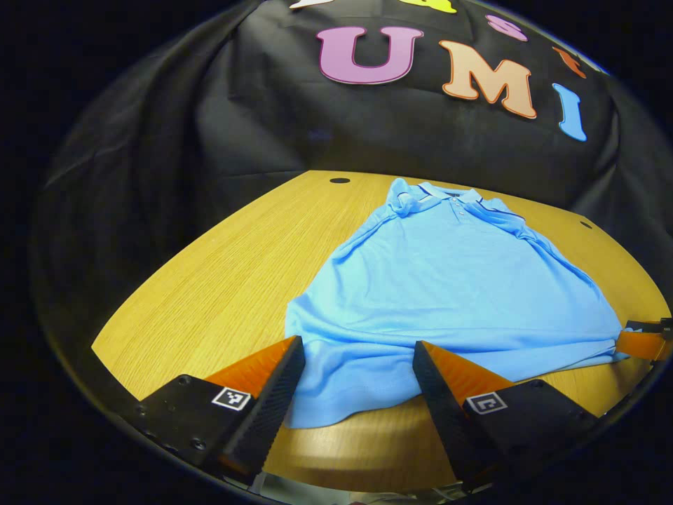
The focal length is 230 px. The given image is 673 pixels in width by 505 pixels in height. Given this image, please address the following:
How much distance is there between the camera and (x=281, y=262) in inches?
9.82

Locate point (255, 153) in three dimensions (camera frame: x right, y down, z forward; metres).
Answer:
(-0.270, -0.358, 0.629)

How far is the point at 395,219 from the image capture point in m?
0.34

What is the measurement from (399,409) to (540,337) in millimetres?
143

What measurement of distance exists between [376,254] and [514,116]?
67.3 cm

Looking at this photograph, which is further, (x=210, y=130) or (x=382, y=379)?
(x=210, y=130)

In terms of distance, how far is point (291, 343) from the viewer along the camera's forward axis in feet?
0.43

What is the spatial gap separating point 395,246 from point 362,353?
0.557ft

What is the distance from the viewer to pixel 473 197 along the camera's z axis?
44.5 cm

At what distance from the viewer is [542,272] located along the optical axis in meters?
0.20

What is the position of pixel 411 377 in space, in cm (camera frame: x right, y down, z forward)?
(4.7, 9.4, 12.0)

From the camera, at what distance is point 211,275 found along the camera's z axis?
228 mm

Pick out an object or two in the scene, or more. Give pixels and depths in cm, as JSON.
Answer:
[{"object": "light wooden table", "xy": [223, 267], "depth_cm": 24.1}]

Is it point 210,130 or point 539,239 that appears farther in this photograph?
point 210,130

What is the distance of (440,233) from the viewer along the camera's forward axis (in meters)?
0.30

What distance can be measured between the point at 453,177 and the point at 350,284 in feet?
1.87

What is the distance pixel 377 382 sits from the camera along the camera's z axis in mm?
121
